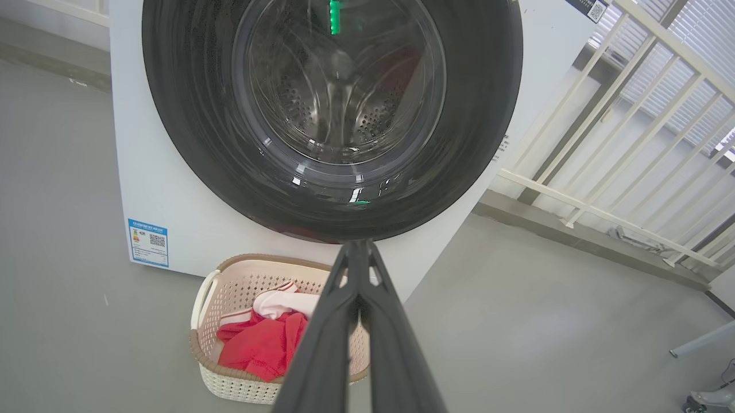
Between point (471, 289) and point (443, 378), the nearer to the camera turns out to be point (443, 378).
Checking point (657, 140) against point (529, 86), the farther from the camera turns out to be point (657, 140).
In the real scene, point (471, 289) and point (529, 86) are separated by 70.3cm, point to point.
The picture puts point (533, 159) at a depth of 159.0cm.
Between point (170, 145) and point (142, 315), the one that comes first in depth is point (170, 145).
